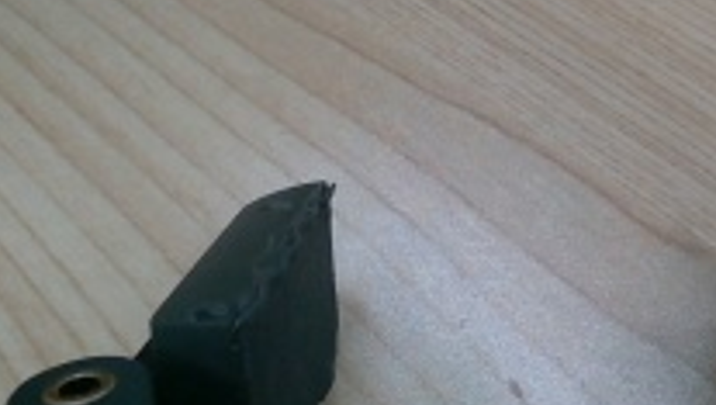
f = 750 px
What's the range from the camera to the spot at pixel (147,254)?
approximately 12.3 centimeters
How far is the spot at pixel (119,244) from me, looking through this camera?
approximately 12.5 centimeters
What's the depth of the spot at pixel (620,226) in this frame?
approximately 11.2 centimeters
Given the spot at pixel (313,347) and the spot at pixel (50,105), return the one closer to the camera.
the spot at pixel (313,347)
Is the gap between the camera and the spot at pixel (447,119) smaller than 23 centimeters? Return a boolean.
true
Estimate the real-world distance between the spot at pixel (50,105) and the spot at pixel (402,147).
approximately 6.3 centimeters
